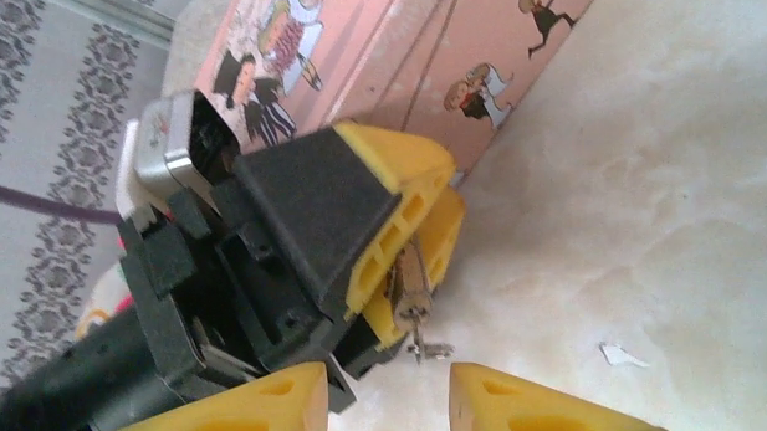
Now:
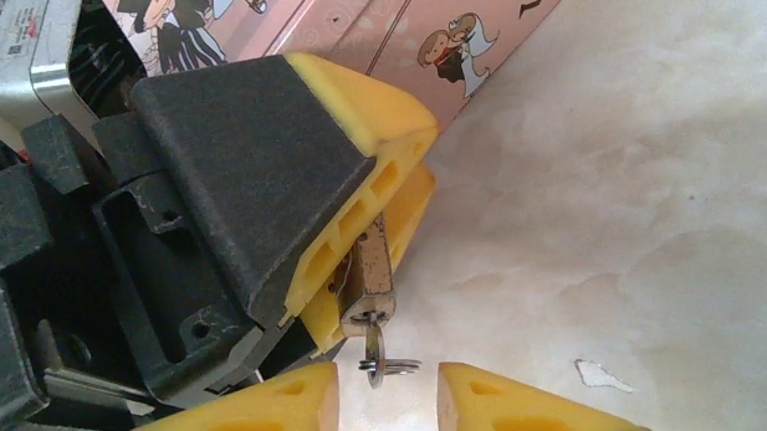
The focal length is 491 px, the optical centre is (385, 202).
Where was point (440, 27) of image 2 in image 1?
[459, 79]
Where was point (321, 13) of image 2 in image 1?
[361, 85]
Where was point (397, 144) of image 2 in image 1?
[417, 182]
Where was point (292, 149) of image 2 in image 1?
[342, 193]
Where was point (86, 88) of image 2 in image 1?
[198, 159]
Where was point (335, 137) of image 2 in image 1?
[371, 181]
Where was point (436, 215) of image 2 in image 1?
[479, 231]
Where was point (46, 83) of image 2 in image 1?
[175, 163]
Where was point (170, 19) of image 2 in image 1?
[253, 97]
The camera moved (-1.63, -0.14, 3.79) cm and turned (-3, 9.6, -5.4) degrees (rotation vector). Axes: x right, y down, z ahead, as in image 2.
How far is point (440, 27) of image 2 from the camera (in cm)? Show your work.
Match in image 1: (459, 79)
Lens distortion: small
Without the rotation = (459, 79) rotated by (3, -9.6, 5.4) degrees = (389, 57)
Shift in x = 389 - 440 = -51 px
Pixels from centre = 389 - 385 = 4 px
Depth = (focal length * move right - pixels from centre * move ahead) / shift = (491 * (-1.63) - 4 * 3.79) / (-51) = (-800.33 - 15.16) / (-51) = -815.49 / (-51) = 16.0 cm
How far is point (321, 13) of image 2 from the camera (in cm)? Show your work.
Match in image 1: (361, 85)
Lens distortion: small
Without the rotation = (361, 85) rotated by (3, -9.6, 5.4) degrees = (289, 49)
Shift in y = 49 - 13 = 36 px
Pixels from centre = 49 - 202 = -153 px
Depth = (focal length * move down - pixels from centre * move ahead) / shift = (491 * (-0.14) - (-153) * 3.79) / 36 = (-68.74 - (-579.87)) / 36 = 511.13 / 36 = 14.2 cm
